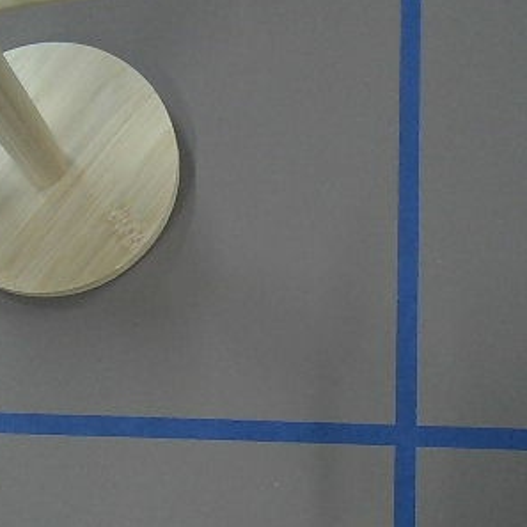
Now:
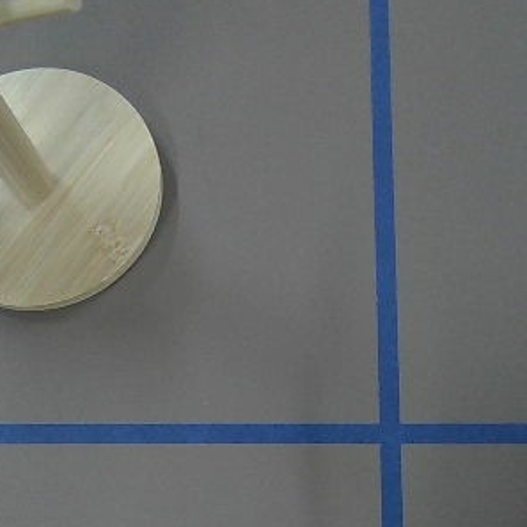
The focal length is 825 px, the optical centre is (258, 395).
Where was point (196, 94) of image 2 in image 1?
[216, 76]
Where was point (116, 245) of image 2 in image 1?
[129, 232]
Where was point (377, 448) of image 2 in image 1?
[391, 449]
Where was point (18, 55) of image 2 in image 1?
[32, 29]
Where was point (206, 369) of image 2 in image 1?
[219, 363]
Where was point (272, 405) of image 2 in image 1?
[285, 402]
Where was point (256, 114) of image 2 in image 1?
[278, 98]
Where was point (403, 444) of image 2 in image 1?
[418, 447]
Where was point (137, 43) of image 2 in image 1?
[156, 19]
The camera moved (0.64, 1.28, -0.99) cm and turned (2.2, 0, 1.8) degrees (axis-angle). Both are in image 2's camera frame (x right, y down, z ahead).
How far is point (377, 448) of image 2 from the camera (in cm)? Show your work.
In image 1: (391, 449)
Lens distortion: small
Without the rotation = (391, 449) rotated by (-2.2, 0, -1.8) degrees = (394, 477)
Shift in y = 477 - 448 = 29 px
Pixels from centre = 477 - 395 = 82 px
Depth = (focal length * move down - pixels from centre * move ahead) / shift = (825 * 1.28 - 82 * (-0.99)) / 29 = (1056 - (-81.18)) / 29 = 1137.18 / 29 = 39.2 cm
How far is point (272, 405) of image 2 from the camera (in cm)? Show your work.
In image 1: (285, 402)
Lens distortion: small
Without the rotation = (285, 402) rotated by (-2.2, 0, -1.8) degrees = (286, 433)
Shift in y = 433 - 405 = 28 px
Pixels from centre = 433 - 395 = 38 px
Depth = (focal length * move down - pixels from centre * move ahead) / shift = (825 * 1.28 - 38 * (-0.99)) / 28 = (1056 - (-37.62)) / 28 = 1093.62 / 28 = 39.1 cm
